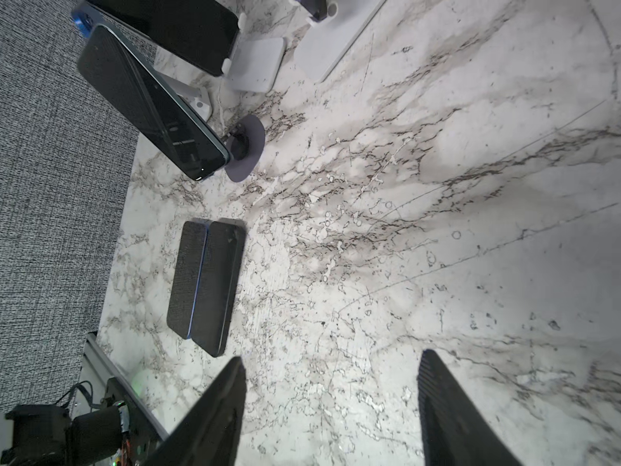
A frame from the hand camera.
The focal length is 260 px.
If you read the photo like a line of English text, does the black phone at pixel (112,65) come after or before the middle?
before

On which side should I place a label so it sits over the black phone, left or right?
left

